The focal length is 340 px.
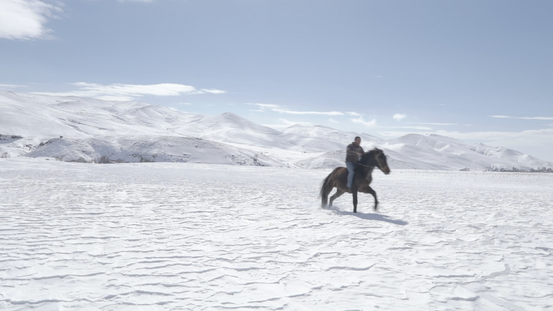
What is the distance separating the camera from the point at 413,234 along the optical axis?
7.57 m

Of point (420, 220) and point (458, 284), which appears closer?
point (458, 284)

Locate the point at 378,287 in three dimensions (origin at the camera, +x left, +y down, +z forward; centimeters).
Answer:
(-133, 173, 448)

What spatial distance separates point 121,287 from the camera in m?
4.29

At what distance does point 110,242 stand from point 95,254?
757 mm

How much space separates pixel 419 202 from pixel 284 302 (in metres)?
11.0

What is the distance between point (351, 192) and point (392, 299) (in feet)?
21.5

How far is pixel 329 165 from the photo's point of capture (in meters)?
78.5

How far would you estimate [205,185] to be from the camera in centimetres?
1780

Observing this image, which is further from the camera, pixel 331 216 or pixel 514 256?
pixel 331 216

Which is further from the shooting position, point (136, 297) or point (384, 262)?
point (384, 262)

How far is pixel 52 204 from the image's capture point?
402 inches

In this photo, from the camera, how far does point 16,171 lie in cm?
2218

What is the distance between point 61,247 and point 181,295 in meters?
3.13

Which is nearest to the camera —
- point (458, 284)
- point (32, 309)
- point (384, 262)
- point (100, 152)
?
point (32, 309)

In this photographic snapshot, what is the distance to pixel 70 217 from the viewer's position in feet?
27.4

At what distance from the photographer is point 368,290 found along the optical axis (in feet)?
14.4

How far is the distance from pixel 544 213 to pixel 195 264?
1088 centimetres

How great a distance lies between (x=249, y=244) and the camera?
21.3ft

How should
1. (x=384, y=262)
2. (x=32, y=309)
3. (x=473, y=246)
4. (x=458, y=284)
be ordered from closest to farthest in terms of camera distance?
(x=32, y=309), (x=458, y=284), (x=384, y=262), (x=473, y=246)

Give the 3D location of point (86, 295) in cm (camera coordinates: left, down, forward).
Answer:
(224, 165, 403)

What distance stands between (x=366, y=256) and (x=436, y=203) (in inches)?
329

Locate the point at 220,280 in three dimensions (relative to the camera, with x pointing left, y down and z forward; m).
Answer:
(0.75, 1.69, 4.60)
